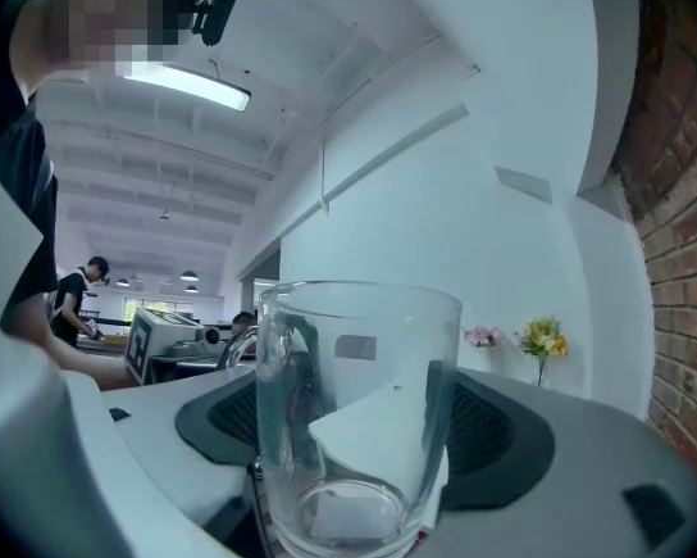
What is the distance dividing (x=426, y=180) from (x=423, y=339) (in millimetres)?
1062

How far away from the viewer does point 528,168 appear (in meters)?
0.427

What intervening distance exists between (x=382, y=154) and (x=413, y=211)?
0.474 meters

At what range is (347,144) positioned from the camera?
4.474 feet

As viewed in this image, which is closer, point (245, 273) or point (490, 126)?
point (490, 126)

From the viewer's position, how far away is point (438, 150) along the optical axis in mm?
836

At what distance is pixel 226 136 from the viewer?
79.82 inches

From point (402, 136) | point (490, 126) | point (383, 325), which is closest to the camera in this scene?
point (383, 325)

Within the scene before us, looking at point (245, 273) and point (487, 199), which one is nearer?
point (487, 199)

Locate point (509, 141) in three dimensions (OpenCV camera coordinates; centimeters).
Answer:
(57.4, -48.5, 46.4)

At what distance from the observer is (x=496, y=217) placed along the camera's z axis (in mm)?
633

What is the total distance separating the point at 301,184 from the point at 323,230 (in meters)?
0.736

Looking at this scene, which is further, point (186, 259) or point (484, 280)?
point (186, 259)

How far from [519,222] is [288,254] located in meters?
2.012

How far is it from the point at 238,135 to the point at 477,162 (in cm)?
287.1

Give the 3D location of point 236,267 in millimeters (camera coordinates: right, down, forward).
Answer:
(-2644, -245, 4228)

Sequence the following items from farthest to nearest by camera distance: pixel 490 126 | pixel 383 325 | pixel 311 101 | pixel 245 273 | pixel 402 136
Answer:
pixel 245 273, pixel 311 101, pixel 402 136, pixel 490 126, pixel 383 325

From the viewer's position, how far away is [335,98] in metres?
1.485

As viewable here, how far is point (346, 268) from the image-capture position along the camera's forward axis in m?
1.314

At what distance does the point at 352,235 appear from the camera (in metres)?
1.295

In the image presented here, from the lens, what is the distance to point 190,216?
335.7 centimetres

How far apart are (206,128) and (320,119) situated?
162.0 centimetres

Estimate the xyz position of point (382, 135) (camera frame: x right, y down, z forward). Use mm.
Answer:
(219, -954, 1080)
